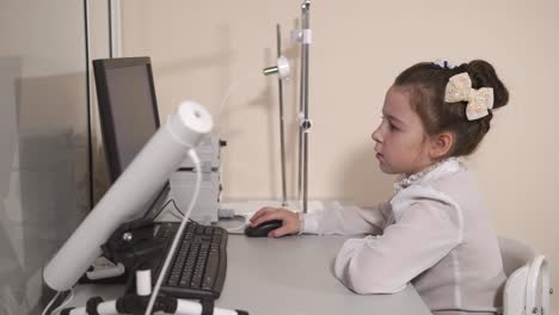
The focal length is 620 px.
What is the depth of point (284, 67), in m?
1.634
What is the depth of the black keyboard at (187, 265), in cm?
116.7
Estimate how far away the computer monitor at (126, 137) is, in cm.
120.2
